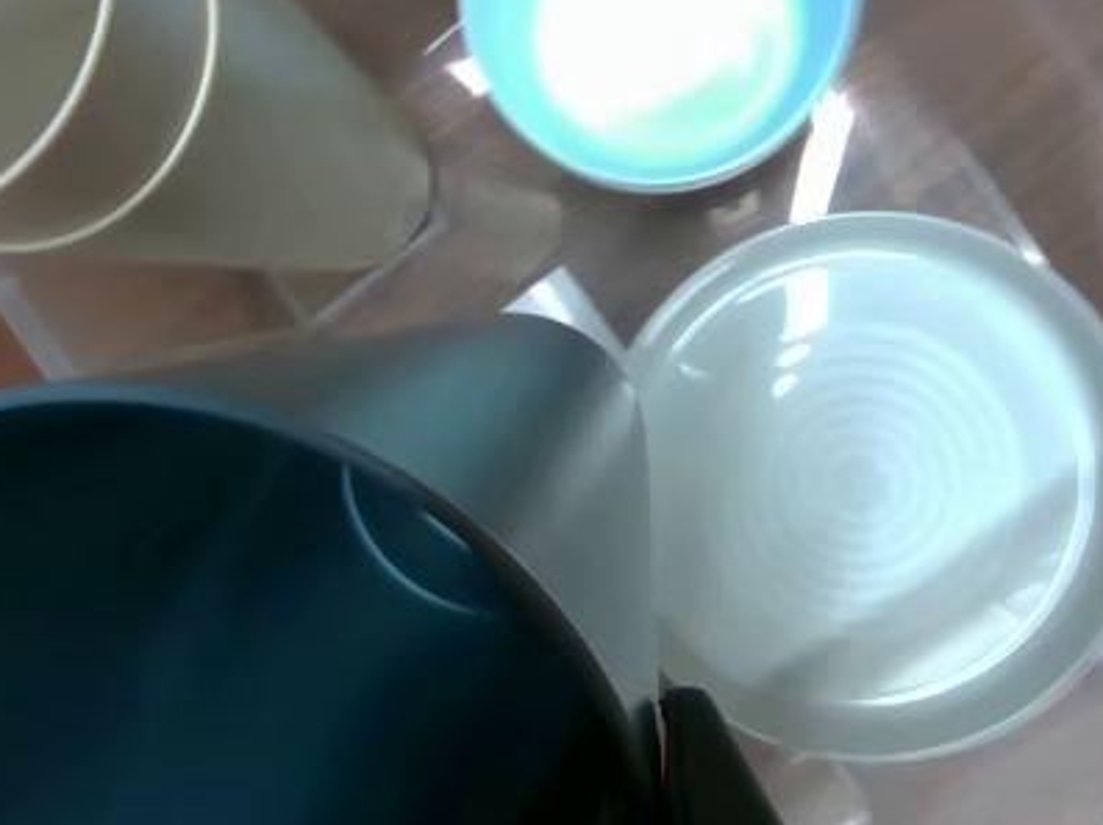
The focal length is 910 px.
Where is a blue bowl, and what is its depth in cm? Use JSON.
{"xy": [659, 12], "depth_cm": 29.8}
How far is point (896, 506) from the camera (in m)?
0.325
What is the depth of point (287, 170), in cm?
22.2
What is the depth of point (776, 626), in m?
0.329
